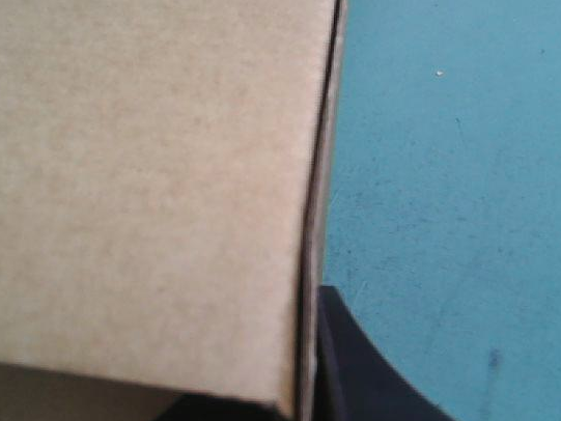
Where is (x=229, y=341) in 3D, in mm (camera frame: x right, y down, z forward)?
(-8, 21, 81)

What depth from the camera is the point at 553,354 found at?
0.847 ft

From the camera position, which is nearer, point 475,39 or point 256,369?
point 256,369

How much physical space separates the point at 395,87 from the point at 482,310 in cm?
15.3

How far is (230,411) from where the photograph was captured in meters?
0.073

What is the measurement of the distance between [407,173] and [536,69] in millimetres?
126

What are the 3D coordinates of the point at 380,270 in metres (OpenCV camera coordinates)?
(0.054, 0.032, 0.279)

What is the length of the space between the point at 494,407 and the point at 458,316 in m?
0.044

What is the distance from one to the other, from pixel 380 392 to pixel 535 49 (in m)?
0.347

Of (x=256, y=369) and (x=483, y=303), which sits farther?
(x=483, y=303)

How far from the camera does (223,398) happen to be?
2.96 inches

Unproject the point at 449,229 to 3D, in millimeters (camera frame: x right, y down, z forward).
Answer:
(95, 11, 289)

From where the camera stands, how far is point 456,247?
0.933ft

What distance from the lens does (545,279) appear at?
27.5 cm

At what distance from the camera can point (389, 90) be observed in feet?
1.099

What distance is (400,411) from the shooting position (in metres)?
0.072

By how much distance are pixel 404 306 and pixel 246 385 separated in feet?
0.669

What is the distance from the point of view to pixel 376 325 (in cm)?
26.6

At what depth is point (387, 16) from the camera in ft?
1.204

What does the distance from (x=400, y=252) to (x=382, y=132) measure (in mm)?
81

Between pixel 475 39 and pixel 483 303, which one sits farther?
pixel 475 39

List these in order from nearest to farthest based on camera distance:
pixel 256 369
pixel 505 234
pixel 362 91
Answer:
pixel 256 369 < pixel 505 234 < pixel 362 91

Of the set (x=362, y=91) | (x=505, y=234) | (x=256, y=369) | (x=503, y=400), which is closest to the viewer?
(x=256, y=369)
